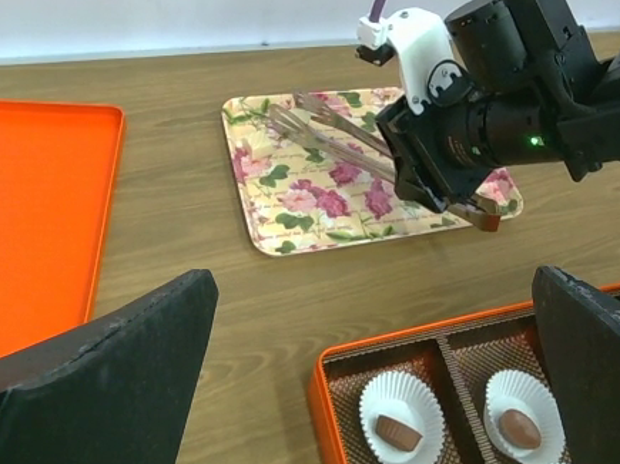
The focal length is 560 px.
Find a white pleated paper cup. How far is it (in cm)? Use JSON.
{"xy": [375, 399], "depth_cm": 44.0}
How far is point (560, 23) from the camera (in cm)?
33.5
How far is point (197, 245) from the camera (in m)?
0.509
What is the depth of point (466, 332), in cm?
46.6
